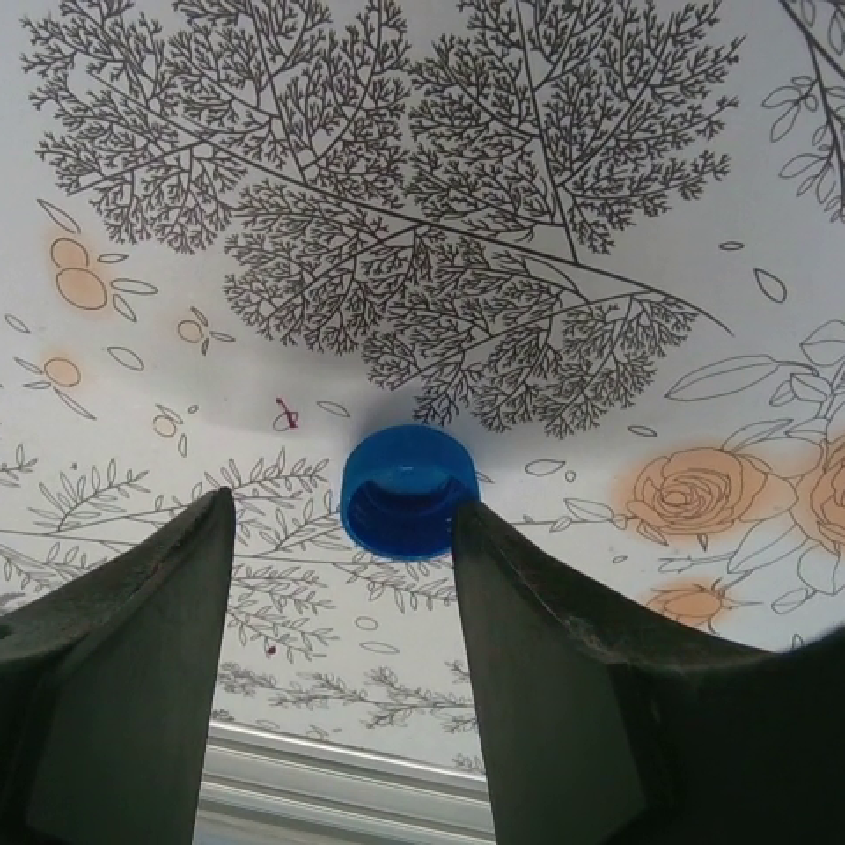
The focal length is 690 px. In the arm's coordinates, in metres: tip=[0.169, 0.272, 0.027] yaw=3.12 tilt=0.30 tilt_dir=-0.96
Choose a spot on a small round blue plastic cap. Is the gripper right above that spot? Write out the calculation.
Small round blue plastic cap: pixel (407, 476)
Going straight down, the gripper lands at: (347, 491)
Offset right in the picture ≈ 0.012 m
Offset up in the picture ≈ -0.002 m
Picture right, in the arm's axes = (cos(yaw), sin(yaw)) = (cos(3.12), sin(3.12)) = (-1.000, 0.022)
Picture up, in the arm's axes = (-sin(yaw), cos(yaw)) = (-0.022, -1.000)
Move = offset right × picture right + offset up × picture up = 0.012 × (-1.000, 0.022) + (-0.002) × (-0.022, -1.000) = (-0.012, 0.002) m
Target = tip + move = (0.169, 0.272) + (-0.012, 0.002) = (0.157, 0.274) m
Distance to move = √((-0.012)² + 0.002²) = 0.012 m
Lined up (within 0.02 m)? 0.012 < 0.02, so yes
